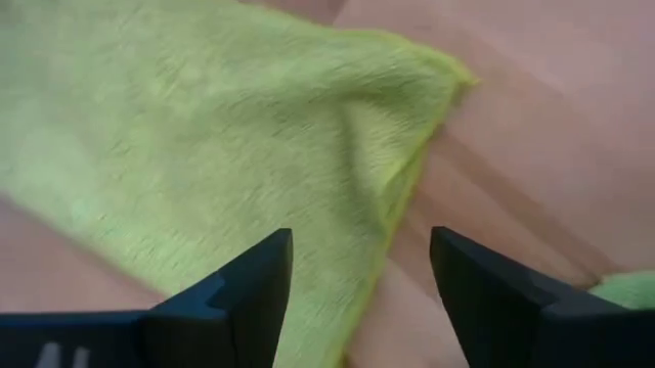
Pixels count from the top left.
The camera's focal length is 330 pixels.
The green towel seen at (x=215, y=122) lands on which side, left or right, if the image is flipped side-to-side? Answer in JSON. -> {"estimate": "right"}
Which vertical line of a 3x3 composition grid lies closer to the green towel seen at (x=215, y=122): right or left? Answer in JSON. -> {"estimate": "left"}
